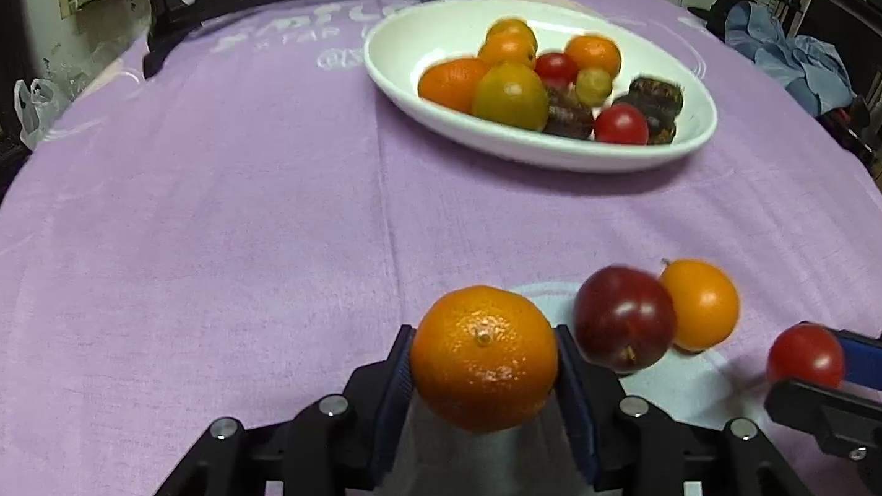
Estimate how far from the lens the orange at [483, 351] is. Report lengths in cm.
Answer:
9.4 centimeters.
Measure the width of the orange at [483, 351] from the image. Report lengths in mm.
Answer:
40 millimeters wide.
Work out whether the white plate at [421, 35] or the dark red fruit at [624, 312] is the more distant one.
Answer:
I think the white plate.
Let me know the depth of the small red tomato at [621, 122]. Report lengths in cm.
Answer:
18.4 centimeters from the camera.
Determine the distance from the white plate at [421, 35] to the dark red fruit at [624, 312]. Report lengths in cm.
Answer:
Roughly 26.2 centimeters in a straight line.
